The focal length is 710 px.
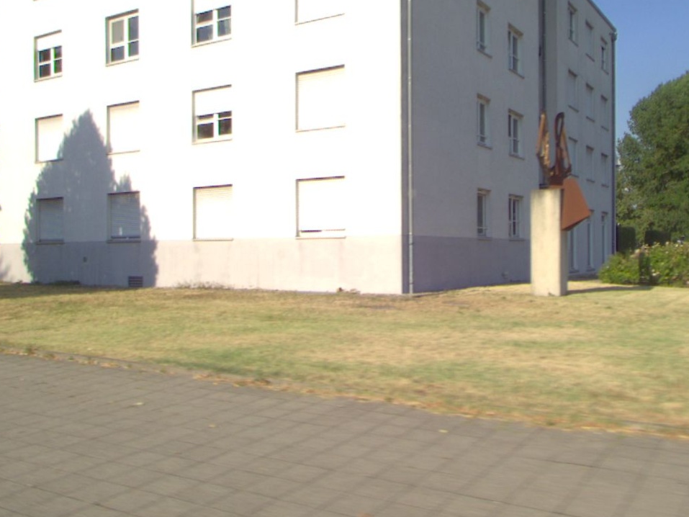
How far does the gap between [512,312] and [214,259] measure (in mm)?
9595

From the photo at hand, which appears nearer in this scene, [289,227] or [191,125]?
[289,227]

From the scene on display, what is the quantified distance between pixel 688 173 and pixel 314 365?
2870 inches

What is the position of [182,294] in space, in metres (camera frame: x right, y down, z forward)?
(-4.19, 0.88, 18.37)

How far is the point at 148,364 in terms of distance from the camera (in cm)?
853

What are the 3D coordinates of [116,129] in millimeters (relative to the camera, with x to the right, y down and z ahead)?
(-7238, -3935, 22593)

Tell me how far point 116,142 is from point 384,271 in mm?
10591

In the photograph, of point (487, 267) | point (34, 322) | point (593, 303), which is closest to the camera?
point (34, 322)

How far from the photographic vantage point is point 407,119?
17.0 meters

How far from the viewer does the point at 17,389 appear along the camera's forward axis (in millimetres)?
7585

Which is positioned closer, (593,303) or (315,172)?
(593,303)

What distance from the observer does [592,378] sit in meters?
7.11

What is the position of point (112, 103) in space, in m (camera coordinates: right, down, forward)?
(-7.36, -4.73, 22.51)

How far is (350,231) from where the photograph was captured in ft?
57.9

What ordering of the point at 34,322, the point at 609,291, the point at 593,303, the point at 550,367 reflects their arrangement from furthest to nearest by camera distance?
the point at 609,291
the point at 593,303
the point at 34,322
the point at 550,367

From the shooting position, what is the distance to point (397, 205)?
16.9 metres

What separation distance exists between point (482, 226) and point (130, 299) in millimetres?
10731

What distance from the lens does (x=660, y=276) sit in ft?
72.9

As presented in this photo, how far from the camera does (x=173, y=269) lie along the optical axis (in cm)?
2112

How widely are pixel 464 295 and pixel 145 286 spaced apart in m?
9.94

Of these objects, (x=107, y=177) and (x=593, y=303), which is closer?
(x=593, y=303)

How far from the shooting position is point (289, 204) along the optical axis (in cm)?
1874

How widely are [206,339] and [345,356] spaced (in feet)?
8.83
